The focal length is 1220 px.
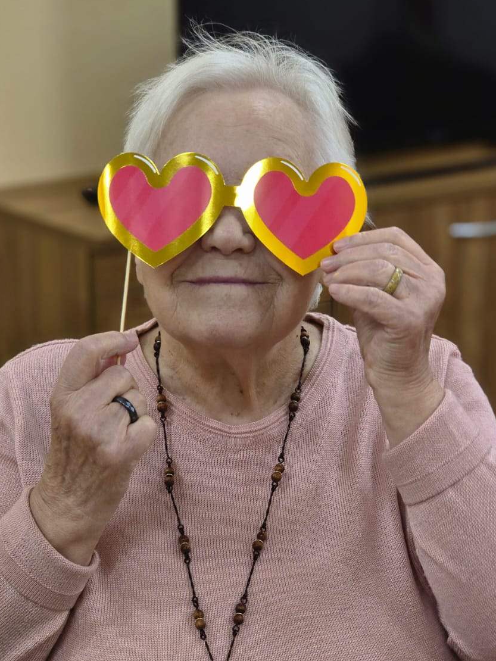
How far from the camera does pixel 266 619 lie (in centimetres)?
131

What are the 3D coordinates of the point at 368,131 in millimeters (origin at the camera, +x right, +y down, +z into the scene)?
(313, -515, 3175)

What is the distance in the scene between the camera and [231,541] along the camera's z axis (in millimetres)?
1355

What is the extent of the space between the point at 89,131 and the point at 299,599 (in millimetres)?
2039

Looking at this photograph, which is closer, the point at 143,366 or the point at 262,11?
the point at 143,366

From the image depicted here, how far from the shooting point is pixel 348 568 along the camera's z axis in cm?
134

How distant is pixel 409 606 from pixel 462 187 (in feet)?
6.01

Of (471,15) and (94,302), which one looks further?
(471,15)

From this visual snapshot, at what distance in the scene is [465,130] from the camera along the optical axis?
3.38m

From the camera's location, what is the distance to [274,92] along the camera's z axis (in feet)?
4.49

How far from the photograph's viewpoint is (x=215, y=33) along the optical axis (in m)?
2.72

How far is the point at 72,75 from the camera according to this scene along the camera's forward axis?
3.07 metres

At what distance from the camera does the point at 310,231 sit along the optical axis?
4.20 feet

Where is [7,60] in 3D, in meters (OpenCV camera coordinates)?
(-0.58, -0.66, 2.95)

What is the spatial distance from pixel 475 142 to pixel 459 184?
0.51 metres

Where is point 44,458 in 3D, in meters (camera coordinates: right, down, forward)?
(-0.22, 0.14, 1.34)

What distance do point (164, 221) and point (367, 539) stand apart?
0.42 m

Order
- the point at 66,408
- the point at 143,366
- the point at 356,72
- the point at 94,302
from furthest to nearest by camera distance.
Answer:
the point at 356,72
the point at 94,302
the point at 143,366
the point at 66,408

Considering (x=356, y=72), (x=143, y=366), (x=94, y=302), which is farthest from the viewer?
(x=356, y=72)

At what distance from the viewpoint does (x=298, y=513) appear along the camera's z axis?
1362 millimetres

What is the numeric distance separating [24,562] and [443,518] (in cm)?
42

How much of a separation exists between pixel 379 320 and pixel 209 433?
27cm

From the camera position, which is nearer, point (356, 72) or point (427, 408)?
point (427, 408)
